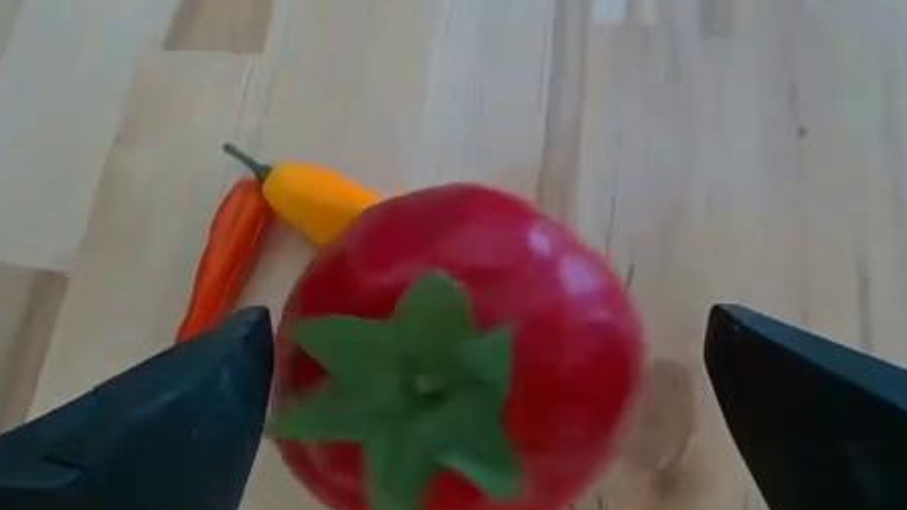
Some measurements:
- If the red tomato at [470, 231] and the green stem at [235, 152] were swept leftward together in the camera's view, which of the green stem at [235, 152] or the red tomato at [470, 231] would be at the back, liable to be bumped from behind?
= the red tomato
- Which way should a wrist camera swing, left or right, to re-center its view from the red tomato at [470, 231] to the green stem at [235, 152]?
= left
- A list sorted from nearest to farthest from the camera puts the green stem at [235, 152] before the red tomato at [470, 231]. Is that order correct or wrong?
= wrong
